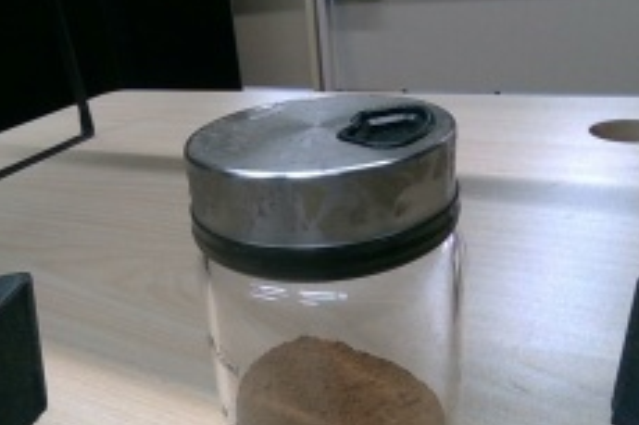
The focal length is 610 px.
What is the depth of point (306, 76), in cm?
185.5
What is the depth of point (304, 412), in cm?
12.5
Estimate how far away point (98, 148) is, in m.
0.516
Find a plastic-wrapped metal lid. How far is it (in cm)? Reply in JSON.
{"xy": [320, 173], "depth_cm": 10.2}
